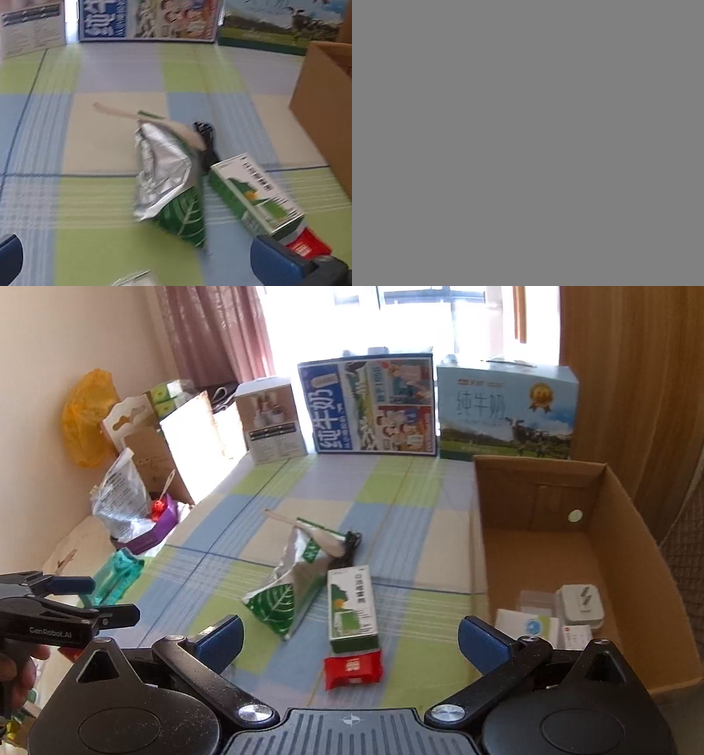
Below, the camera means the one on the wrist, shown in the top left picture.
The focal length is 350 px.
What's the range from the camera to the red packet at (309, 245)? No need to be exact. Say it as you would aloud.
thirty-five centimetres
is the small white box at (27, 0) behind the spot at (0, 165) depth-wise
yes
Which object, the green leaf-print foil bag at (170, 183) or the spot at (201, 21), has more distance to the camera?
the spot at (201, 21)
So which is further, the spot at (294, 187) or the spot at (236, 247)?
the spot at (294, 187)
